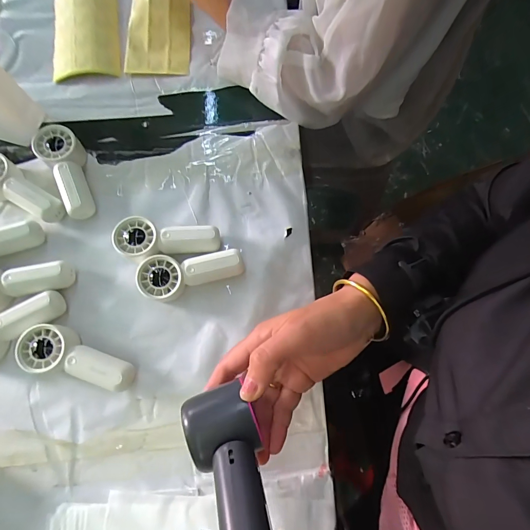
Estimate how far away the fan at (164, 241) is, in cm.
37.3
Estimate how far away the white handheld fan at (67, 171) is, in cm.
39.0
